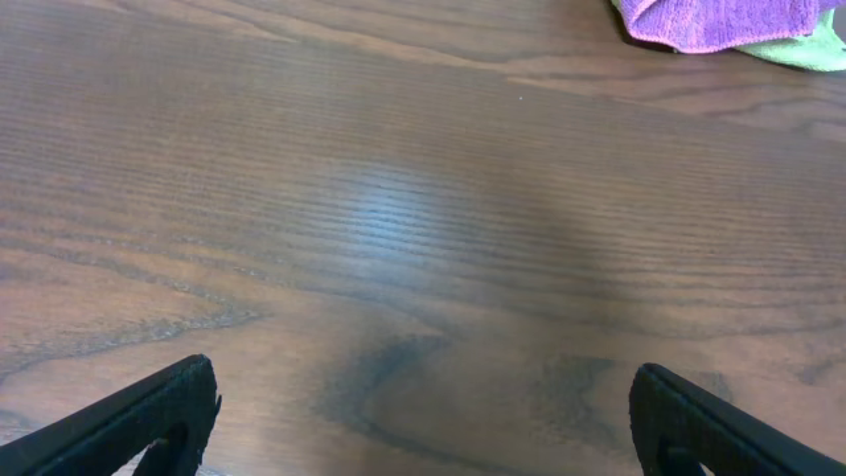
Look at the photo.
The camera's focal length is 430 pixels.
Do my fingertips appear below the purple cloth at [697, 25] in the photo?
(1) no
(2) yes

(2) yes

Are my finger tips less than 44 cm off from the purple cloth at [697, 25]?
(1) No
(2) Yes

(2) Yes

